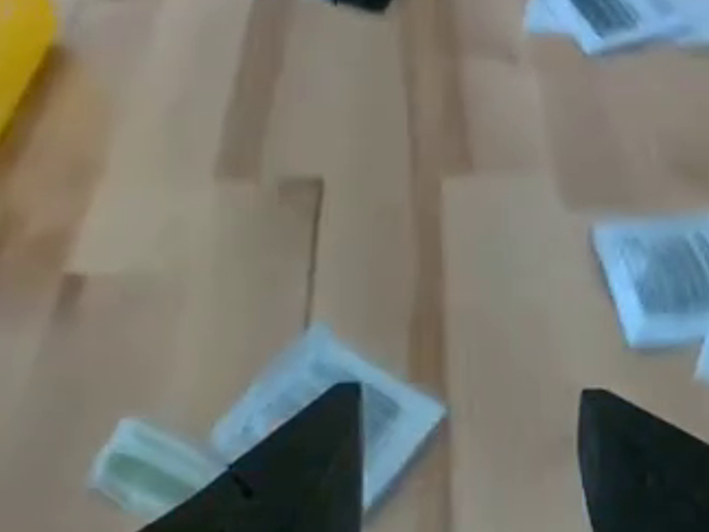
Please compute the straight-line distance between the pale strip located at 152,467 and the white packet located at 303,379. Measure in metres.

~0.049 m

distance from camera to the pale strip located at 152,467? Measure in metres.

~0.203 m

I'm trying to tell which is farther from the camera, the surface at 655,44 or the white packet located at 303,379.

the surface at 655,44

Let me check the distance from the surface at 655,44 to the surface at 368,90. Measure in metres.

~0.130 m

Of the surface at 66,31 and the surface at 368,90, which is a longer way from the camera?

the surface at 66,31

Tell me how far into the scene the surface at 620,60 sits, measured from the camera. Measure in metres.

~0.303 m

